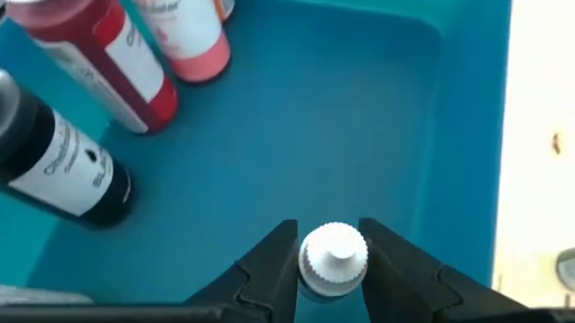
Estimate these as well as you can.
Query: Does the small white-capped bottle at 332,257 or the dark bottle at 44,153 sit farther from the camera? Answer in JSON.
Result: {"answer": "dark bottle"}
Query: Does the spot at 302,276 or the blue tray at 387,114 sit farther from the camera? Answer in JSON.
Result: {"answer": "blue tray at 387,114"}
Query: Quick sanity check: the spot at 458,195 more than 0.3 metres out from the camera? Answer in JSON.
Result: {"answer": false}
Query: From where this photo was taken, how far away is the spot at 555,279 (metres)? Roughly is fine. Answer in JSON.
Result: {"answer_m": 0.15}
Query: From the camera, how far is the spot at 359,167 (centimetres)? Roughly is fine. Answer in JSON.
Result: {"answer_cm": 18}
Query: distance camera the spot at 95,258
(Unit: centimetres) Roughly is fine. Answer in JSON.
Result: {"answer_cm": 17}
